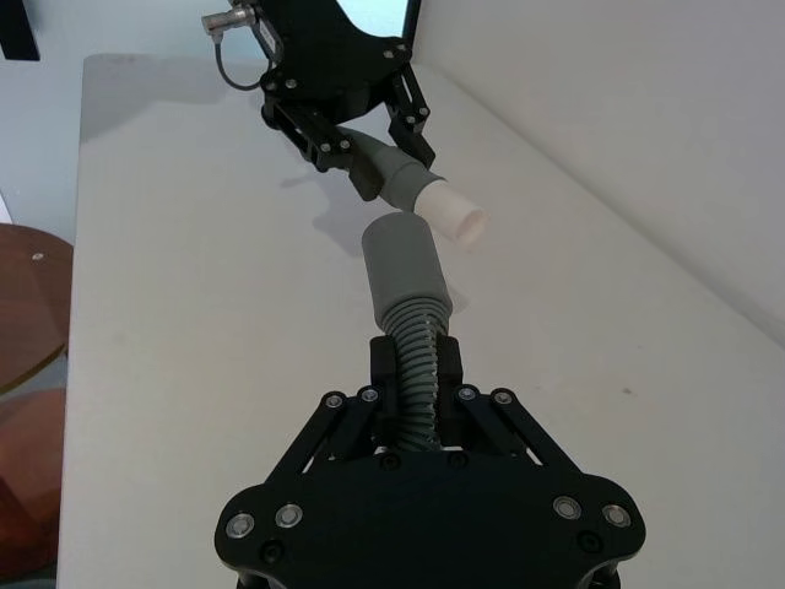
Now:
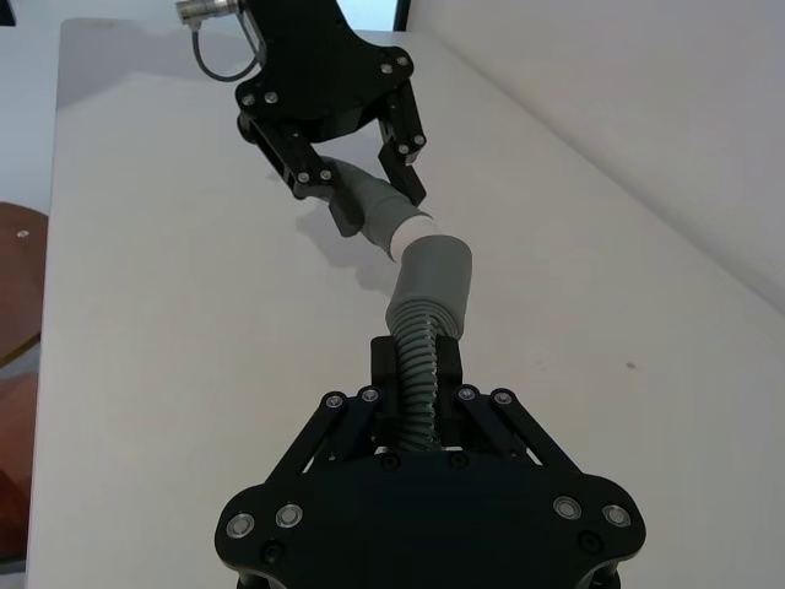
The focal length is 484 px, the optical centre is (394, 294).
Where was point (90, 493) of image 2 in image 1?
[115, 501]
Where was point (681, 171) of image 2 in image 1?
[676, 197]
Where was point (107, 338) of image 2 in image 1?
[130, 354]
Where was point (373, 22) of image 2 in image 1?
hidden
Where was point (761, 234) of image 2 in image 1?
[754, 258]
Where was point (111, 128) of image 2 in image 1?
[132, 156]
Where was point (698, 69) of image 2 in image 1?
[690, 102]
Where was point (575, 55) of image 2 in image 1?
[574, 88]
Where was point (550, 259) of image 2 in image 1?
[551, 281]
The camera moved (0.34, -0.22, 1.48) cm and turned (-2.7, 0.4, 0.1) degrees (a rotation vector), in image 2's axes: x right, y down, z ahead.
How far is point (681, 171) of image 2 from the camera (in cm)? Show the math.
In image 1: (676, 197)
Lens distortion: small
Corrected for the turn = (676, 197) rotated by (2.7, -0.4, -0.1) degrees = (674, 173)
Parallax in x = 674 - 681 = -7 px, too small to triangulate
Depth by eye ≈ 40.5 cm
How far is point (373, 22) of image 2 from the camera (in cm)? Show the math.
In image 1: hidden, so can't triangulate
Depth by eye ≈ 77.7 cm
